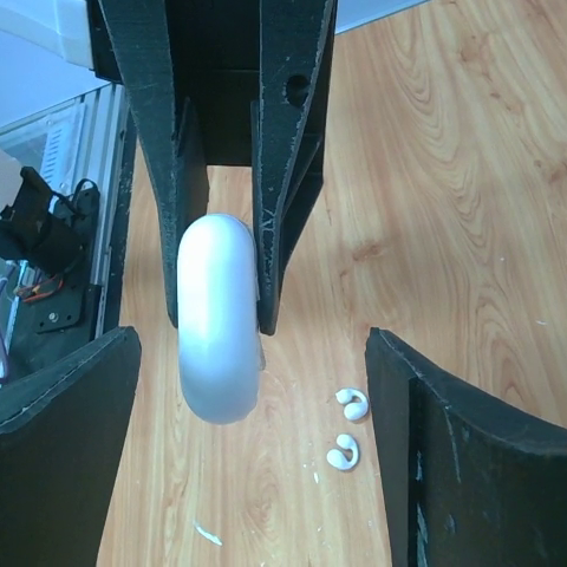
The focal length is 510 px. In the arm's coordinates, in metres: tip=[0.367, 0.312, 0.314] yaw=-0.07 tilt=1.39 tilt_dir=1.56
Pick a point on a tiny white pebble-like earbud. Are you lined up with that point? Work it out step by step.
Tiny white pebble-like earbud: at (339, 461)
Where the gripper would land if lowered straight down: (246, 341)
Offset right in the image ≈ -0.034 m (as if seen from straight overhead; perspective puts the point's pixel right of the landing spot)
Offset up in the image ≈ 0.013 m (as if seen from straight overhead; perspective puts the point's pixel below the landing spot)
Image right, in the arm's axes = (cos(yaw), sin(yaw)) = (cos(-0.07), sin(-0.07)) = (0.998, -0.070)
Image up, in the arm's axes = (-sin(yaw), cos(yaw)) = (0.070, 0.998)
Move = offset right × image right + offset up × image up = -0.034 × (0.998, -0.070) + 0.013 × (0.070, 0.998) = (-0.033, 0.015) m
New position = tip + move = (0.367, 0.312) + (-0.033, 0.015) = (0.334, 0.327) m
Length of the move = √((-0.033)² + 0.015²) = 0.036 m
Lined up (within 0.02 m)? 0.036 ≥ 0.02, so no
